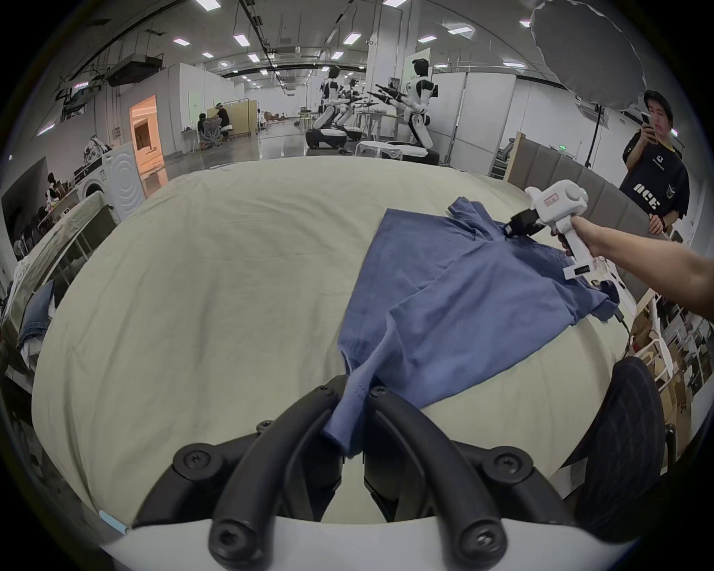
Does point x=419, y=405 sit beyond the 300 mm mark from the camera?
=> no
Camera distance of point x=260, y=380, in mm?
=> 169
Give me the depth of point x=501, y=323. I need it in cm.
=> 20.9
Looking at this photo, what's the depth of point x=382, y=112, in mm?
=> 2825
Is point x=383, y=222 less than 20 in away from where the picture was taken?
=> yes
